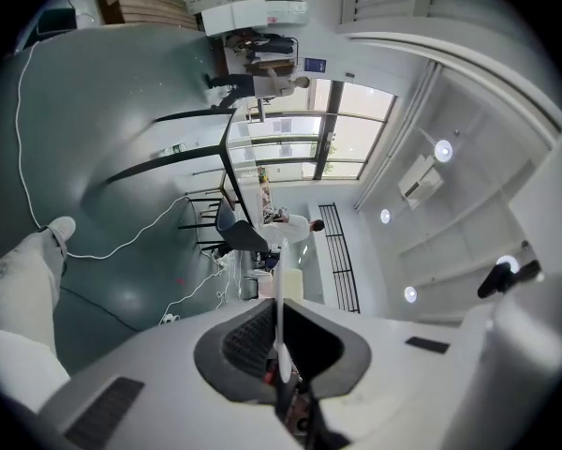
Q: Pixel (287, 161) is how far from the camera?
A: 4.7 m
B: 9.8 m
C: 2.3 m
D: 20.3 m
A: A
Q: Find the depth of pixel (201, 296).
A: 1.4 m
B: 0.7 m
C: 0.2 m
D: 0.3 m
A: A
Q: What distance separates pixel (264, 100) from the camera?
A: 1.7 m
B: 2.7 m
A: B
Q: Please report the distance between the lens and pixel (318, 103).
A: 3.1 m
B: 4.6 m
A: A
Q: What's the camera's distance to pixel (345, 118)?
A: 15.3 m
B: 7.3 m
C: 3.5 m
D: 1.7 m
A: C
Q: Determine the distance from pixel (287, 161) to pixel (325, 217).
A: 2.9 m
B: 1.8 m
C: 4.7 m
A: A
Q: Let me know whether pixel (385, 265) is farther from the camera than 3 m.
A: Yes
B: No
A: A
